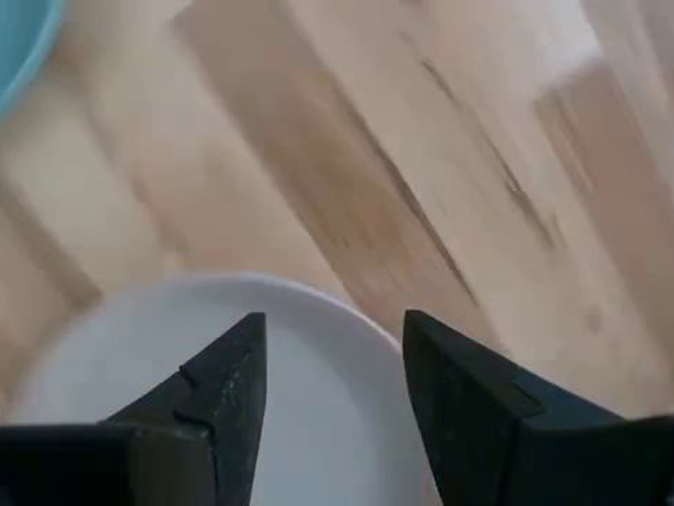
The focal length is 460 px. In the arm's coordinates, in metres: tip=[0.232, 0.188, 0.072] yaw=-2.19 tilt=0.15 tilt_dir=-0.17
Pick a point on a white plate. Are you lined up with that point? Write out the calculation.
White plate: pixel (340, 454)
Spot straight below the gripper: (334, 254)
Offset right in the picture: about 0.005 m
Offset up in the picture: about -0.095 m
Picture right, in the arm's axes = (cos(yaw), sin(yaw)) = (cos(-2.19), sin(-2.19)) = (-0.580, -0.814)
Picture up, in the arm's axes = (-sin(yaw), cos(yaw)) = (0.814, -0.580)
Move = offset right * picture right + offset up * picture up = 0.005 * (-0.580, -0.814) + (-0.095) * (0.814, -0.580) = (-0.080, 0.051) m
Goal = tip + move = (0.232, 0.188) + (-0.080, 0.051) = (0.152, 0.239) m
Distance to move = sqrt((-0.080)^2 + 0.051^2) = 0.095 m
Lined up (within 0.02 m)? 0.095 >= 0.02, so no
